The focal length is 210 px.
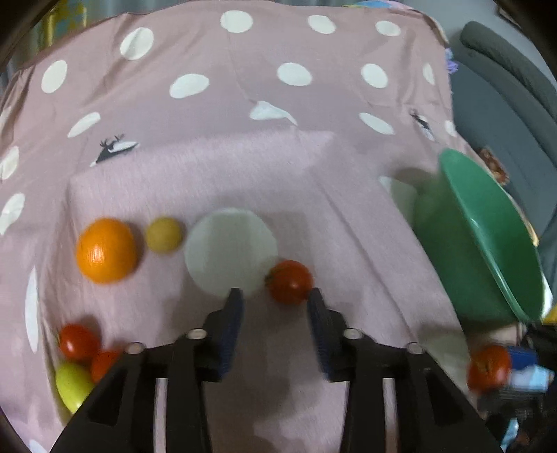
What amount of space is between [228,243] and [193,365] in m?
0.103

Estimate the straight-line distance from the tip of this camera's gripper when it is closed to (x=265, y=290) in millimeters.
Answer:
13

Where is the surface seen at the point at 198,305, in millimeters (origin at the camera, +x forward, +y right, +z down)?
(129, -51, 44)

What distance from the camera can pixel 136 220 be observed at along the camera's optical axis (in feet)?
0.480

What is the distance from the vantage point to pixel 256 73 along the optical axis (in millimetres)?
308

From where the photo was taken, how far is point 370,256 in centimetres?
14.7

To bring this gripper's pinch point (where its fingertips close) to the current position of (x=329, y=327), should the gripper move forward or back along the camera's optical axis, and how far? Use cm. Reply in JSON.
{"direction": "back", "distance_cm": 4.6}

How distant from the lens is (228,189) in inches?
6.88

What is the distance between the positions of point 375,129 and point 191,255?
0.327 metres

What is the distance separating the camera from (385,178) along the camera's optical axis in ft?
0.727

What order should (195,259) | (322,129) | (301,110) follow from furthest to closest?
(301,110) > (322,129) > (195,259)

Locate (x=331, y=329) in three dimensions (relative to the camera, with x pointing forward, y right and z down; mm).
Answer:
(84, 24, 39)

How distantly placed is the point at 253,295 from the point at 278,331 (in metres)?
0.029

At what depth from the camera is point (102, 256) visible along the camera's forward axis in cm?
9.7

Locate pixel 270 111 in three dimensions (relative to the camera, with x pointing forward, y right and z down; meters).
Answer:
(0.224, -0.007, -0.151)

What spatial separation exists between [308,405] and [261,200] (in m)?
0.157

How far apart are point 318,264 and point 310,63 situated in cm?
42.5

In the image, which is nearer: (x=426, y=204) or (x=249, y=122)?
(x=426, y=204)

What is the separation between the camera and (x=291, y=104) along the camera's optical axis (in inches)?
11.14

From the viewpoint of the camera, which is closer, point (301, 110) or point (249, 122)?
point (249, 122)

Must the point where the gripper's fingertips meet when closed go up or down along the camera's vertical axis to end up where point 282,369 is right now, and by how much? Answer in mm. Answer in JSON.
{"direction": "down", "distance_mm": 46}

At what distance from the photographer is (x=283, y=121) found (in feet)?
0.655

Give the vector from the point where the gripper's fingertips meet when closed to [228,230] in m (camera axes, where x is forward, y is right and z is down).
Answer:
(0.030, -0.036, -0.041)

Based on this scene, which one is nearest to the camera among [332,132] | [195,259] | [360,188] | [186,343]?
[186,343]

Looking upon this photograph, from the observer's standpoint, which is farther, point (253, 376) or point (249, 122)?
point (249, 122)

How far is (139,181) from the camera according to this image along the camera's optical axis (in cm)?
15.0
